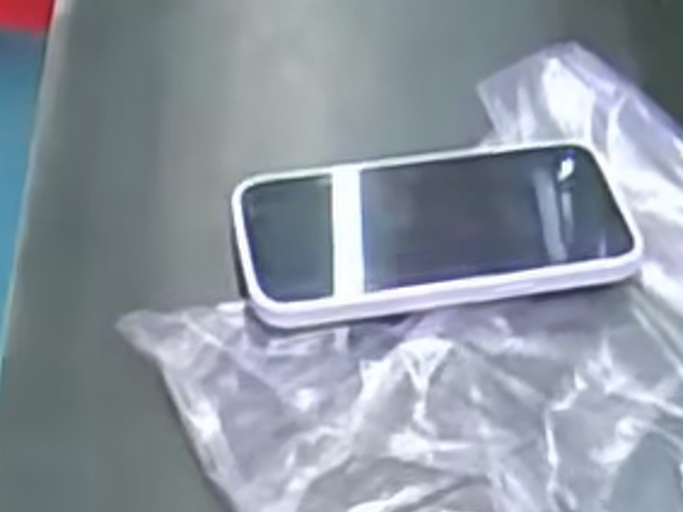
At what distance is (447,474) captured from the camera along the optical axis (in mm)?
515

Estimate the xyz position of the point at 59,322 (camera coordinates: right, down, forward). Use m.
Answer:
(-0.107, 0.025, 0.595)

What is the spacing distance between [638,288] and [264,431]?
0.15 meters

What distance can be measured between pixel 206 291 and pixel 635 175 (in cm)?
18.2

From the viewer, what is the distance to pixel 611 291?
574 mm

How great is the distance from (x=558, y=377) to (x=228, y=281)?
0.13m

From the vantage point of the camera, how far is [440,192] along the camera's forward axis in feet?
1.98

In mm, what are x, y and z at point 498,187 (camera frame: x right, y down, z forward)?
(61, -27, 598)

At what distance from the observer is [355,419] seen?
0.53 meters

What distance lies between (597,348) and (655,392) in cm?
2.7

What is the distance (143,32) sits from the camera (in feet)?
2.23

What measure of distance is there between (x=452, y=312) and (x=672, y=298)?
0.271 feet

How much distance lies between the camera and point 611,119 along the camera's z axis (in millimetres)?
628

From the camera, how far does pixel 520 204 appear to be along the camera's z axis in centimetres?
58.5

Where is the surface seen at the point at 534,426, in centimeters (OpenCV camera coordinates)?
(6.7, 5.9, 52.8)

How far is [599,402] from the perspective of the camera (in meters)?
0.54

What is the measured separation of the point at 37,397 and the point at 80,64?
159 mm

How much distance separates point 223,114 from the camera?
641mm
